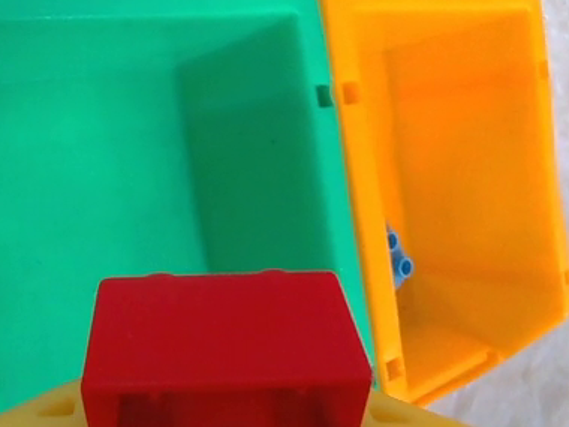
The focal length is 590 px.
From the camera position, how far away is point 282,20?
175 mm

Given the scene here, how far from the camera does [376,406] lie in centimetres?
8.3

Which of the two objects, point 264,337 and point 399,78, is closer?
point 264,337

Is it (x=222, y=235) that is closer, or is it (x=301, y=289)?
(x=301, y=289)

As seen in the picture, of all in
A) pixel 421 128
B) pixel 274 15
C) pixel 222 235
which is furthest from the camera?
pixel 421 128

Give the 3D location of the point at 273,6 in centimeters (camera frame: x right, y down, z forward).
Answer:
(-0.3, -5.8, 16.6)

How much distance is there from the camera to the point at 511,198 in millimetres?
273

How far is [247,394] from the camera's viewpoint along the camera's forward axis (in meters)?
0.062

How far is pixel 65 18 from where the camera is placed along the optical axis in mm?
129

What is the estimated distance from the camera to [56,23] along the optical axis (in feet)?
0.429

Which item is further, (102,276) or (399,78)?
(399,78)

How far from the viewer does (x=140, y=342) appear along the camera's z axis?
0.064m

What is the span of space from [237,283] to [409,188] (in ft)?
0.806

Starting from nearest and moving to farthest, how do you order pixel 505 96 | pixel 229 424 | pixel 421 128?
pixel 229 424 → pixel 505 96 → pixel 421 128

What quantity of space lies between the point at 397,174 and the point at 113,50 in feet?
0.584

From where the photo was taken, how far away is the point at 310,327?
0.226ft

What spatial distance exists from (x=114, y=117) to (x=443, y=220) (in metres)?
0.171

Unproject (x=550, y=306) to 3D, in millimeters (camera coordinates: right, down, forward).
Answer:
(116, 41, 272)

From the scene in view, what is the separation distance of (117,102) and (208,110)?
0.035 metres

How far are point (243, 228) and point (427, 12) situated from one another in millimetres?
99

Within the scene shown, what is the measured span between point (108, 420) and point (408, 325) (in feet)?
0.887

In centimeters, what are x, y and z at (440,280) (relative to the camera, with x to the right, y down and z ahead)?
(7.9, 3.4, 31.1)

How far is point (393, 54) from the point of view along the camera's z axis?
299 millimetres
